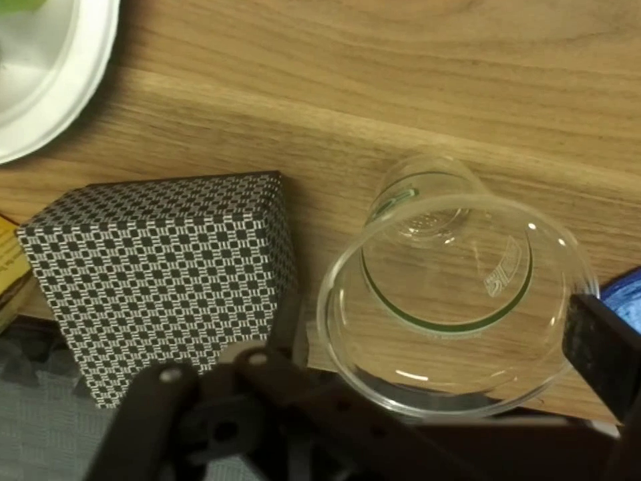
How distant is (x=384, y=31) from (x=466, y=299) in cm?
15.7

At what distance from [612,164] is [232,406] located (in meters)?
0.228

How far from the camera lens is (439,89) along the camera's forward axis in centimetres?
23.6

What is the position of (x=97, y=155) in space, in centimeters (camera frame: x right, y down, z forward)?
(-11.9, -4.6, 27.0)

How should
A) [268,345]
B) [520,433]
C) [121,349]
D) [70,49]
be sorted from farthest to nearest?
1. [121,349]
2. [70,49]
3. [268,345]
4. [520,433]

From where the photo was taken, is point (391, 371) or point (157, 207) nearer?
point (157, 207)

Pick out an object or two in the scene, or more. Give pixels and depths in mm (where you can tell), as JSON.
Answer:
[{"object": "clear plastic cup", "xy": [449, 327]}, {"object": "dark patterned box", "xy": [162, 281], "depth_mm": 229}]

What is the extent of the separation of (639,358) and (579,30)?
0.163 meters

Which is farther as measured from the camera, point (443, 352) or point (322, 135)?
point (443, 352)

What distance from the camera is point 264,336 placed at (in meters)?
0.238

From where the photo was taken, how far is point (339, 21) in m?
0.226

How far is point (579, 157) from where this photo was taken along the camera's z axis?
9.62 inches

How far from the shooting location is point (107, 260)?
0.227m

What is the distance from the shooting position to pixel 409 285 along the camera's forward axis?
0.286 m

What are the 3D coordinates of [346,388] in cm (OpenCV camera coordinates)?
(0.5, 2.9, 9.6)

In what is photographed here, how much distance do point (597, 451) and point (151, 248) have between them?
187mm

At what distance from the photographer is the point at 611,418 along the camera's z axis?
0.328 m

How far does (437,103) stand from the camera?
239 millimetres
